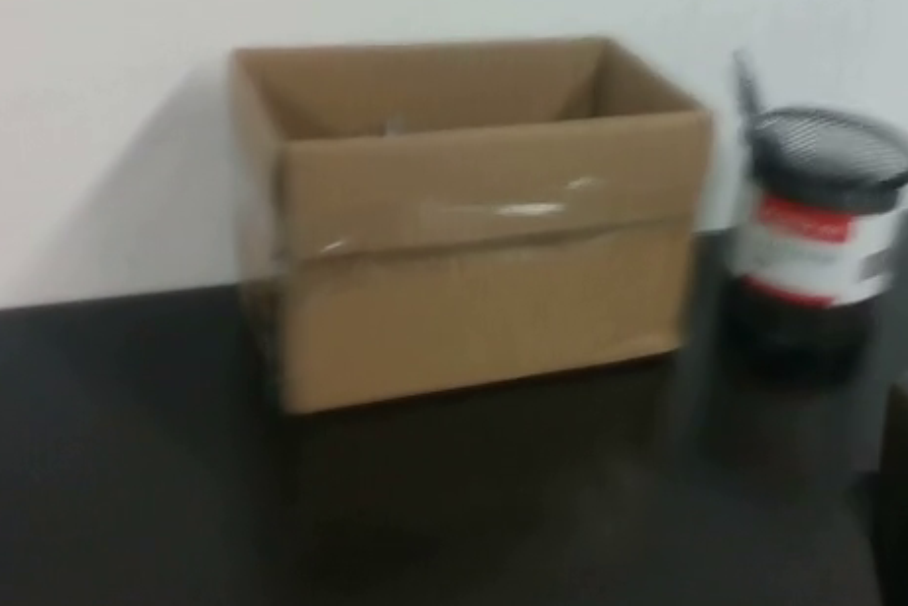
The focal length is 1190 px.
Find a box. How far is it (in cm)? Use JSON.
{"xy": [468, 211], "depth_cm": 50.2}
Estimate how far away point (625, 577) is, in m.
0.46
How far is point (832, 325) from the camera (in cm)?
61.9
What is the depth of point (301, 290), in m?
0.50
